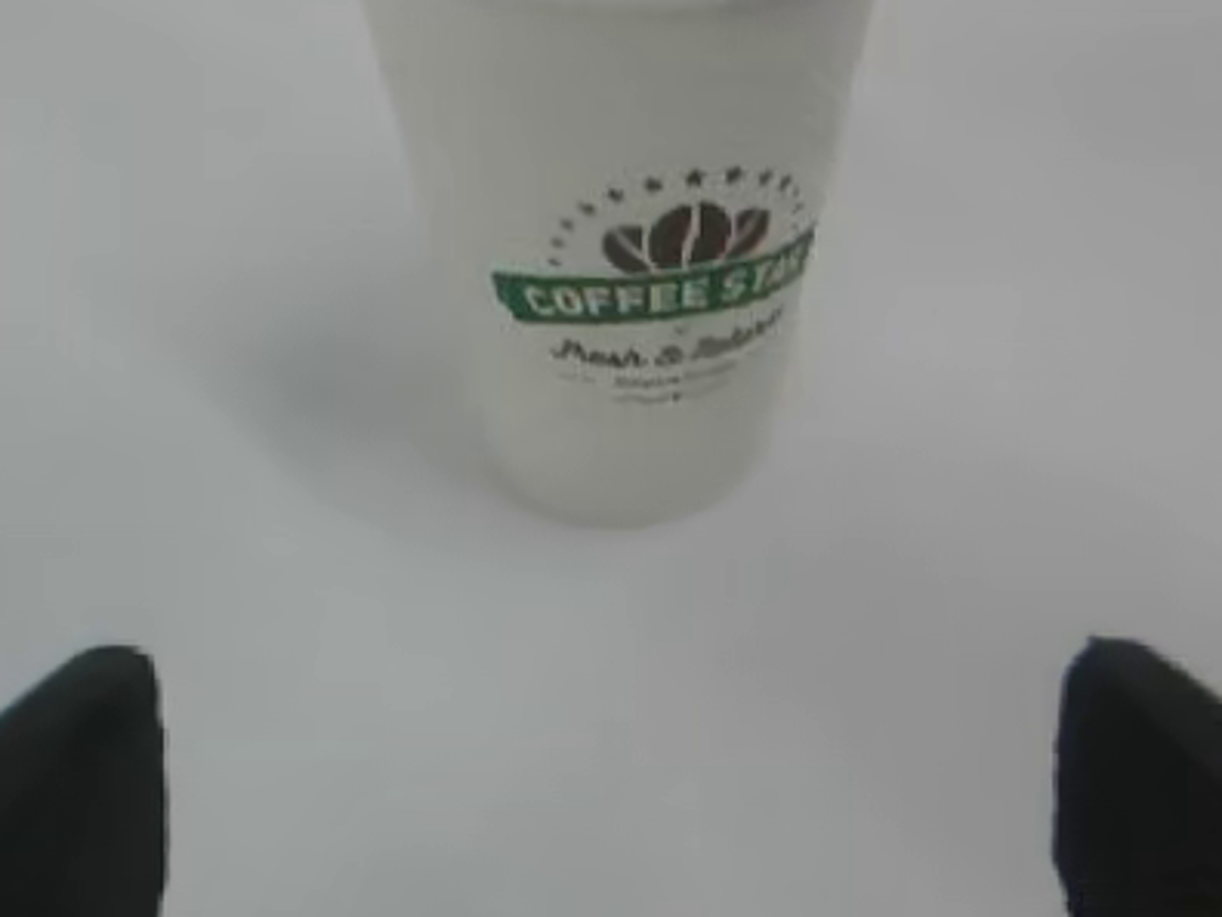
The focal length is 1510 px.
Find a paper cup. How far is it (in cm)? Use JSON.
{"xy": [637, 131], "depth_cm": 20.9}
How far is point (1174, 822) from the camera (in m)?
0.09
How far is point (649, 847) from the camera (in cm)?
22.9
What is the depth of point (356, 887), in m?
0.23
